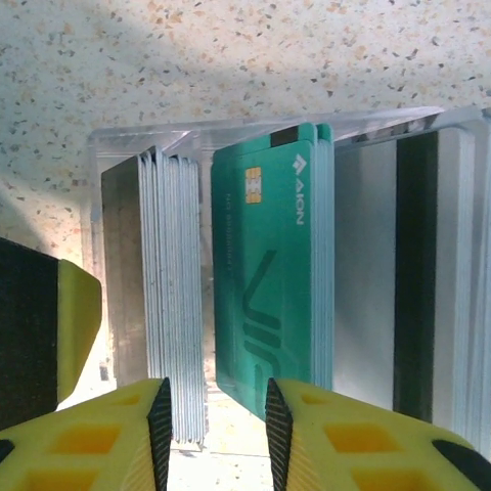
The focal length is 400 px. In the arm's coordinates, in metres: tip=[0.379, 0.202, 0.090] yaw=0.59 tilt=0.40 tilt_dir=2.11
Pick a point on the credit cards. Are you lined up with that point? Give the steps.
Credit cards: pixel (268, 286)
Going straight down, the gripper lands at: (215, 337)
Gap right in the picture ≈ 0.014 m
Gap up in the picture ≈ 0.022 m
Picture right, in the arm's axes = (cos(yaw), sin(yaw)) = (cos(0.59), sin(0.59)) = (0.831, 0.556)
Picture up, in the arm's axes = (-sin(yaw), cos(yaw)) = (-0.556, 0.831)
Move = gap right × picture right + gap up × picture up = 0.014 × (0.831, 0.556) + 0.022 × (-0.556, 0.831) = (-0.001, 0.026) m
Goal = tip + move = (0.379, 0.202) + (-0.001, 0.026) = (0.378, 0.228) m
Distance to move = √((-0.001)² + 0.026²) = 0.026 m
Lined up (within 0.02 m)? 0.026 ≥ 0.02, so no
